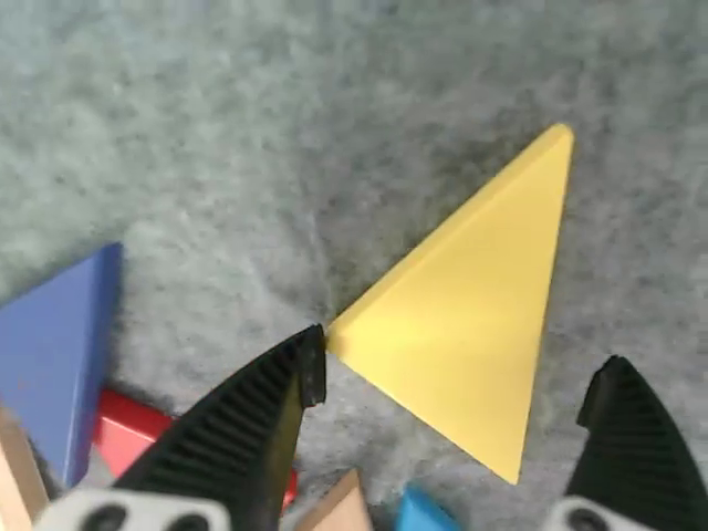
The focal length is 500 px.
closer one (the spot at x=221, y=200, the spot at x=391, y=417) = spot at x=221, y=200
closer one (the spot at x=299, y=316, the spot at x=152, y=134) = spot at x=152, y=134
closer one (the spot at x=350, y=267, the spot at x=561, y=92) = spot at x=561, y=92
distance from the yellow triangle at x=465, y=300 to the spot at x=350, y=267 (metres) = 0.027
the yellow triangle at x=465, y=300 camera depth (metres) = 0.105
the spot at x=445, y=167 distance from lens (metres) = 0.102
